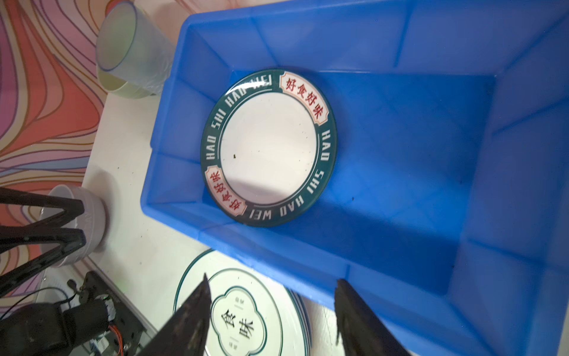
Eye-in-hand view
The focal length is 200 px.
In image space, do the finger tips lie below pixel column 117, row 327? No
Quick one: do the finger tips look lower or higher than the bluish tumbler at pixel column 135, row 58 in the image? Lower
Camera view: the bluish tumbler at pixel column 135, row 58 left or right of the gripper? Left
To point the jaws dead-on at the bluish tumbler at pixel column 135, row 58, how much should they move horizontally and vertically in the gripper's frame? 0.162 m left, 0.099 m up
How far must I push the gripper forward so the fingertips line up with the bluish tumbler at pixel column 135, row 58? 0.213 m
